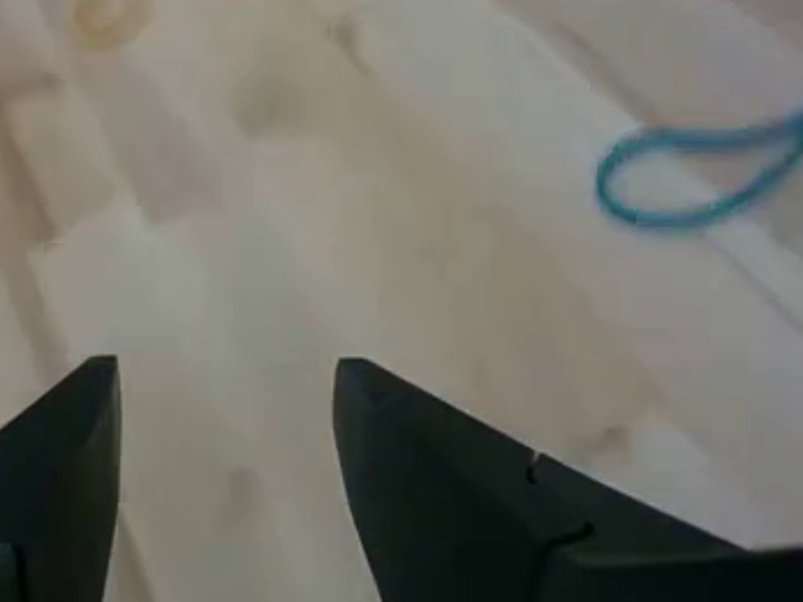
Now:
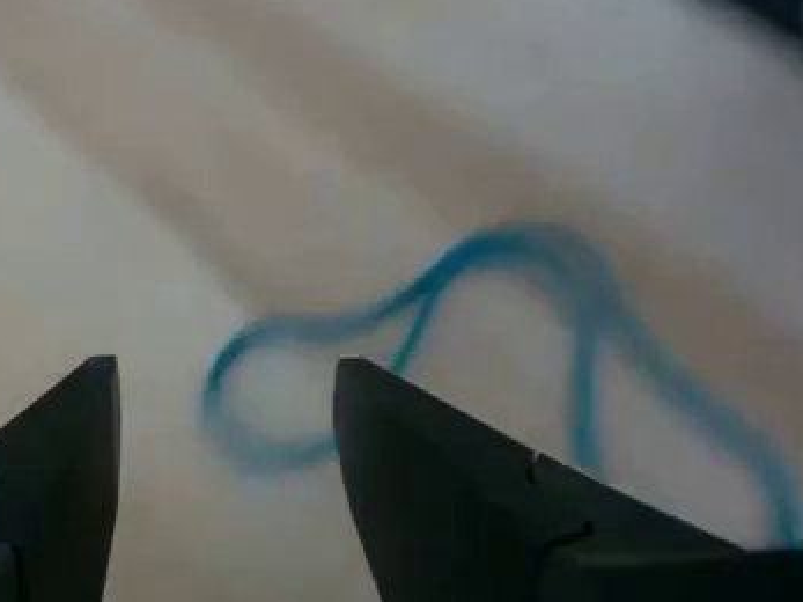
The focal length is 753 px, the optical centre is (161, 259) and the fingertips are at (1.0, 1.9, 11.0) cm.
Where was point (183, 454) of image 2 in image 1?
[577, 216]
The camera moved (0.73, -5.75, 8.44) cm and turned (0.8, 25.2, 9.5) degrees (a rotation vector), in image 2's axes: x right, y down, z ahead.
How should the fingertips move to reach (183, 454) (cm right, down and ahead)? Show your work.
In image 1: (577, 216)
Lens distortion: small
Corrected for the turn = (577, 216) rotated by (-0.8, -25.2, -9.5) degrees = (201, 197)
Shift in y = 197 - 454 = -257 px
Pixels from centre = 197 - 259 = -62 px
Depth = (focal length * move down - pixels from centre * move ahead) / shift = (753 * (-5.75) - (-62) * 8.44) / (-257) = (-4329.75 - (-523.28)) / (-257) = -3806.47 / (-257) = 14.8 cm
Right of the camera = (x - centre x) * depth / focal length = (183 - 161) * 14.8 / 753 = 0.4 cm
Down from the camera = (y - centre y) * depth / focal length = (454 - 259) * 14.8 / 753 = 3.8 cm
Offset = (right, down, depth) - fingertips = (0.4, 3.8, 14.8) - (1.0, 1.9, 11.0) = (-0.6, 1.9, 3.8) cm
Would the fingertips close on that exact spot? no
